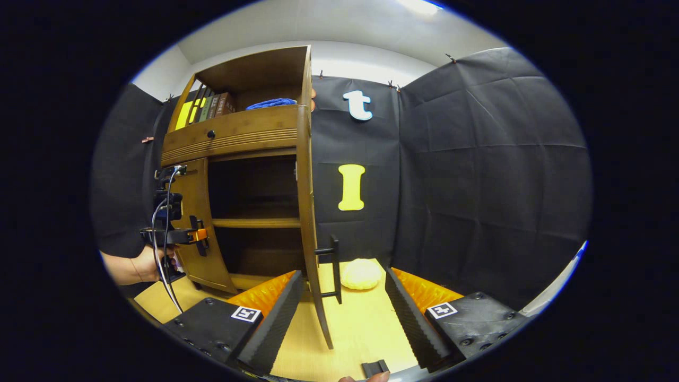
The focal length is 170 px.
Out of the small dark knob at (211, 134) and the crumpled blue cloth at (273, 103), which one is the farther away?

crumpled blue cloth

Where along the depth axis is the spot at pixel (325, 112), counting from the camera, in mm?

981

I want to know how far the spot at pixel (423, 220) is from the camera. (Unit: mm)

945

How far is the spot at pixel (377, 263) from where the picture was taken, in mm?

823

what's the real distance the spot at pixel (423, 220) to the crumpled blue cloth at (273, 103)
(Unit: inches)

40.4

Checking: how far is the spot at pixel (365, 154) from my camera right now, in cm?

107.1

